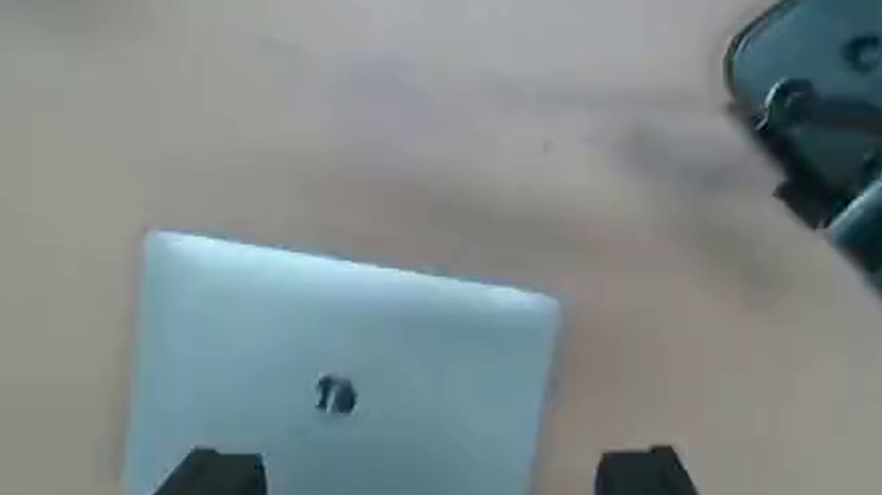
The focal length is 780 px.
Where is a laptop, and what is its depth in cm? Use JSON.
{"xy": [383, 391], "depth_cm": 57.5}
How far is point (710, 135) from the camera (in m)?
0.55
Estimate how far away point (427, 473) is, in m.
0.59
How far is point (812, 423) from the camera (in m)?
0.59
